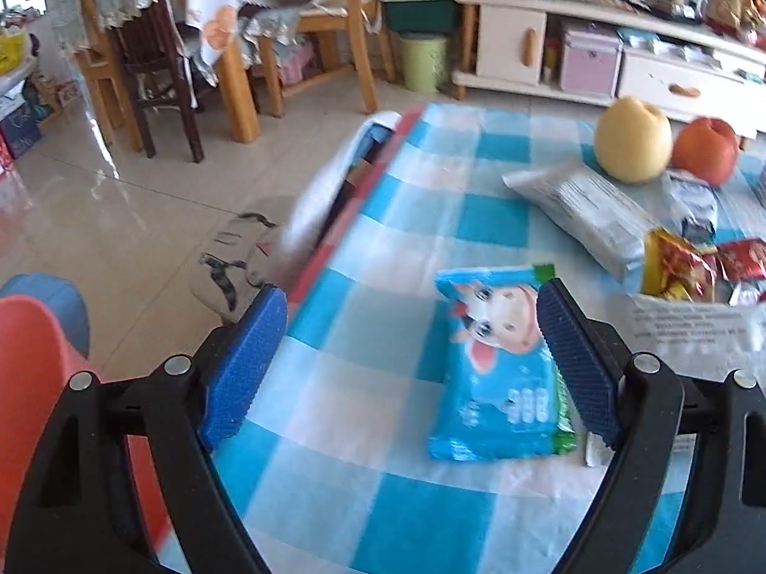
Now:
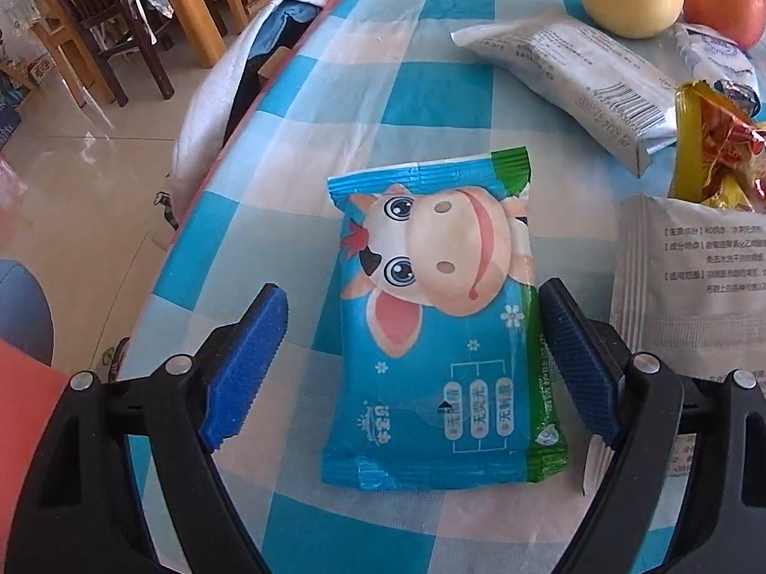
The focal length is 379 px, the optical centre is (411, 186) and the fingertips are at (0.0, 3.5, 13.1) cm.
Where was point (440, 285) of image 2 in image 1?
[506, 336]
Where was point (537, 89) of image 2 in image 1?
[560, 223]
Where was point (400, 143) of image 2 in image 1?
[467, 252]
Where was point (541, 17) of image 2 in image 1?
[564, 165]
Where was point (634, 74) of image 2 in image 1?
[626, 215]
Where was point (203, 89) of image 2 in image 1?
[310, 186]
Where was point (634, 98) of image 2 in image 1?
[624, 233]
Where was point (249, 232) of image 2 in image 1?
[364, 300]
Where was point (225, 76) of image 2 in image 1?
[329, 180]
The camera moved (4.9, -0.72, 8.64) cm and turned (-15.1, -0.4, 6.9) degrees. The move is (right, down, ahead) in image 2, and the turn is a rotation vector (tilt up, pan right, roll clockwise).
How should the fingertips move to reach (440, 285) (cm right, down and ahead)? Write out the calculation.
In image 1: (506, 336)
Lens distortion: too large to triangulate
Depth by eye ≈ 10.9 cm
Right of the camera = (x − centre x) × depth ÷ focal length = (440 − 411) × 10.9 ÷ 379 = 0.8 cm
Down from the camera = (y − centre y) × depth ÷ focal length = (285 − 186) × 10.9 ÷ 379 = 2.8 cm
From the fingertips = (right, down, depth) − fingertips = (0.8, 2.8, 10.9) − (0.0, 3.5, 13.1) = (0.8, -0.7, -2.2) cm
Would closing now pinch that exact spot? maybe
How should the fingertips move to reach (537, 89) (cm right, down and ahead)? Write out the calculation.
In image 1: (560, 223)
Lens distortion: too large to triangulate
Depth by eye ≈ 18.1 cm
Right of the camera ≈ 6.5 cm
Down from the camera ≈ -5.0 cm
From the fingertips = (right, down, depth) − fingertips = (6.5, -5.0, 18.1) − (0.0, 3.5, 13.1) = (6.5, -8.5, 5.0) cm
Would closing now pinch that exact spot? no
